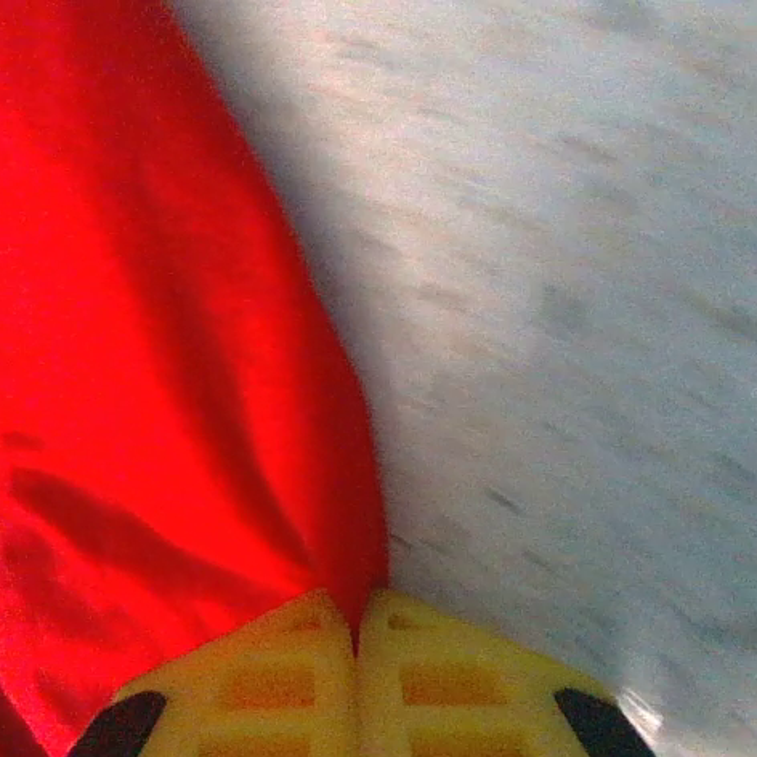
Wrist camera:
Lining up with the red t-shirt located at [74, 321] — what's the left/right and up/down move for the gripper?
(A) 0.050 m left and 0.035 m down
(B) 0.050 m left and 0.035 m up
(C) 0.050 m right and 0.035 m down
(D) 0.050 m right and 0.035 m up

B

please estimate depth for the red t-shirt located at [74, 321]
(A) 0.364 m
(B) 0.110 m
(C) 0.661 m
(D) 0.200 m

B

